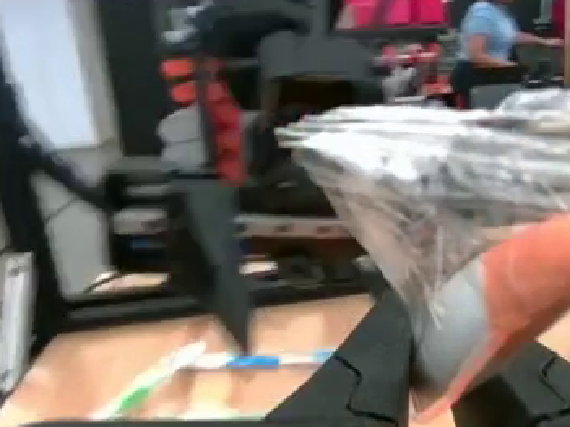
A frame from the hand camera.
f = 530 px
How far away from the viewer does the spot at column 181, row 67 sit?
262.7 cm
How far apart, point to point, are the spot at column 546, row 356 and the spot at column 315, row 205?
19.4 cm
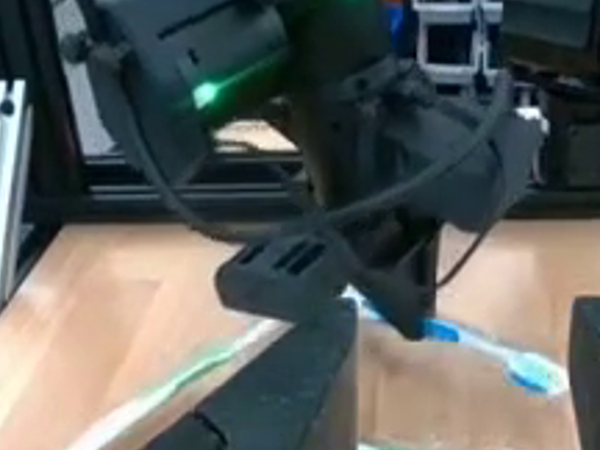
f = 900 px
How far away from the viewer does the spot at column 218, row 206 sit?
61.9 cm
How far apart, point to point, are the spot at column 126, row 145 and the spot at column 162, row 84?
3.6 cm
